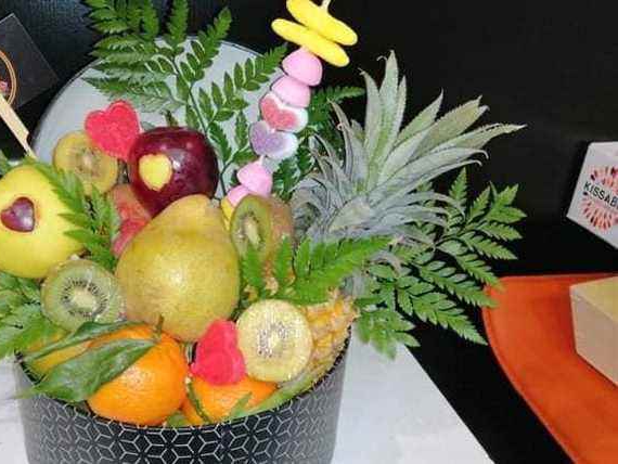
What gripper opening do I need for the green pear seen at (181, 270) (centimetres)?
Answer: 8.3 centimetres
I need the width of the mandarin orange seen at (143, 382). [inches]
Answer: 2.9 inches
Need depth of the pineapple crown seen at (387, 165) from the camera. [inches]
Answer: 34.1 inches
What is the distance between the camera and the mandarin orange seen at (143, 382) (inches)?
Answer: 30.8 inches
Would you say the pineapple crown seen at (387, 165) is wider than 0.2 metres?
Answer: no
